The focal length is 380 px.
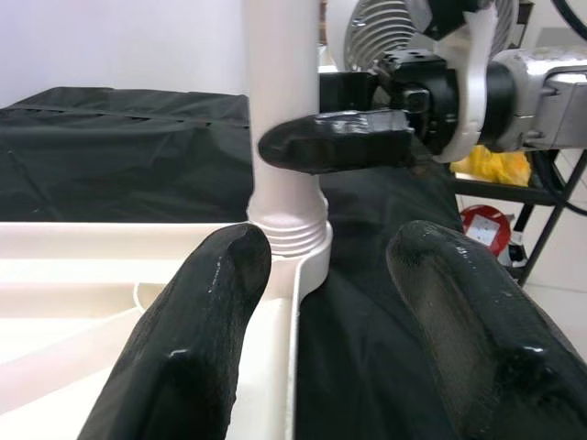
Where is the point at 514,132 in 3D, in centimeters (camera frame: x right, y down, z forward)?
(12.8, -5.1, 21.8)

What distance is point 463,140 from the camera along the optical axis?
0.200m

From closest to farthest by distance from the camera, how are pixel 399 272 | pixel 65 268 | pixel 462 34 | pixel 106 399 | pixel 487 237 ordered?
pixel 106 399, pixel 399 272, pixel 462 34, pixel 65 268, pixel 487 237

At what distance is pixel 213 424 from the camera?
0.062 meters

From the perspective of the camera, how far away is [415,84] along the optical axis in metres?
0.194

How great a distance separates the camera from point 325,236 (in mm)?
242

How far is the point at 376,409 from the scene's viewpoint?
18.2 cm

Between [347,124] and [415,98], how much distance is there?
4.4cm

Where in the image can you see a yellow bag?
(499, 164)

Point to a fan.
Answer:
(385, 38)

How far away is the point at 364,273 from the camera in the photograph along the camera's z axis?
25.7 cm

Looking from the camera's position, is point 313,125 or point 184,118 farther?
point 184,118

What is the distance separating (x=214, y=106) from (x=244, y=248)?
1.480 ft

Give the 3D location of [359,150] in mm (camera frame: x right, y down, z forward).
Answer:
(31, -33, 182)

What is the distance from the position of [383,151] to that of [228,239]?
0.121 meters

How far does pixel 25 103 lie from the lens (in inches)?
20.36

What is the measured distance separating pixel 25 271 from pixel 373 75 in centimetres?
25.3

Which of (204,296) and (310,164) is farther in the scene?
(310,164)

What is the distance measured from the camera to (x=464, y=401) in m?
0.065
